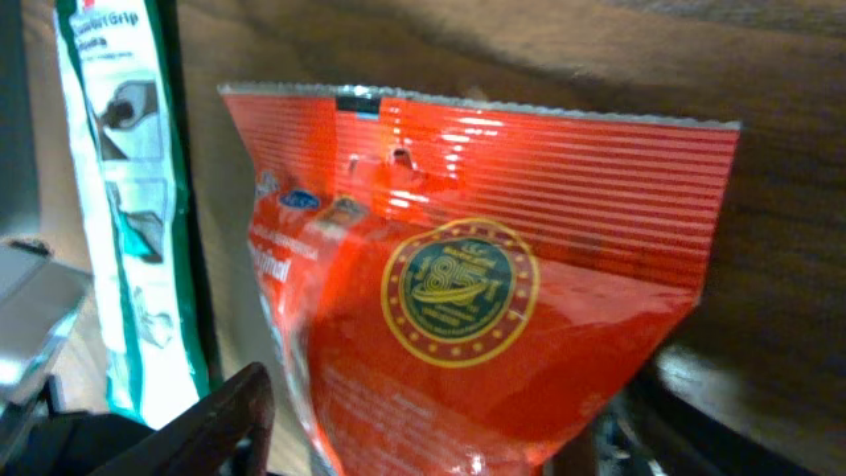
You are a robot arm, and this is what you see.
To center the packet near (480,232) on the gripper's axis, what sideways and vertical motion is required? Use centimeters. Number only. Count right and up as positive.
(+1.4, +3.1)
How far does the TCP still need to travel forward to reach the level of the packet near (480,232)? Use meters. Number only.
0.019
